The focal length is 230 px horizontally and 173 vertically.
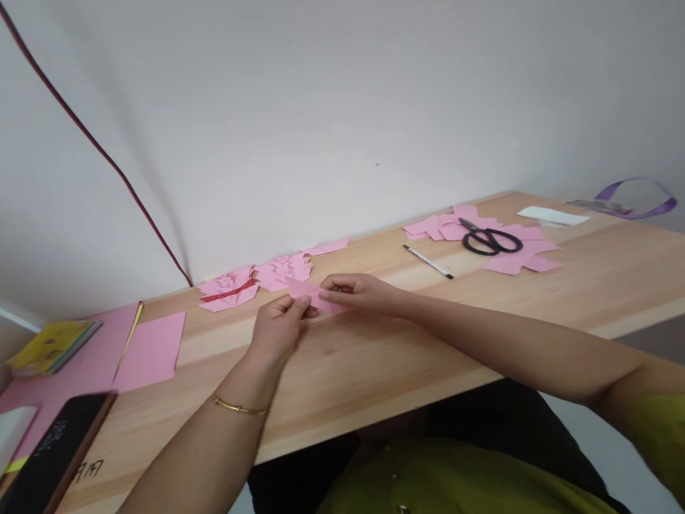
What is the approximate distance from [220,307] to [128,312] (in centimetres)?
23.7

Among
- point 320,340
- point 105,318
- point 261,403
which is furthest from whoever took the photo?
point 105,318

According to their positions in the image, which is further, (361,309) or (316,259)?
(316,259)

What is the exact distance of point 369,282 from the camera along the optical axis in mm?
320

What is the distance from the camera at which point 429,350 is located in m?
0.324

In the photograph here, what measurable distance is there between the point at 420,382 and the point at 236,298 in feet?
1.123

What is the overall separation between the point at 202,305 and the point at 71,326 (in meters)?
0.283

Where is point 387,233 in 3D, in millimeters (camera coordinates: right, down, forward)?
(100, -71, 549)

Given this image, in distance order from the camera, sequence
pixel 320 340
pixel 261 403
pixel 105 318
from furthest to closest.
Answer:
pixel 105 318 → pixel 320 340 → pixel 261 403

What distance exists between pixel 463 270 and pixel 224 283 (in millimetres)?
466

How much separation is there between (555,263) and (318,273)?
39.4 centimetres

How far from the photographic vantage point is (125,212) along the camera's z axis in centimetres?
40.9

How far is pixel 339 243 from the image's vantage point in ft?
1.760

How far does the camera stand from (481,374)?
0.980 ft

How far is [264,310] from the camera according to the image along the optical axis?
298 mm

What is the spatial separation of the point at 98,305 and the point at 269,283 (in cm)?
41.0

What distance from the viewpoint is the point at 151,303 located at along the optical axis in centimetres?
45.5

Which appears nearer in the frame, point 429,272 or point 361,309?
point 361,309

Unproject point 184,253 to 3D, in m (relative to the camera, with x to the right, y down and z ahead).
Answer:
(-0.323, -0.009, 0.420)

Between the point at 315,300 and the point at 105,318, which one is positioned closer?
the point at 315,300

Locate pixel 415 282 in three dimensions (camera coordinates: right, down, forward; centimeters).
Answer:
(12.4, 5.9, 41.9)

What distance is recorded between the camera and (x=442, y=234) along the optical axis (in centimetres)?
52.5

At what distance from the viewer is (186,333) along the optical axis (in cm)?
38.3
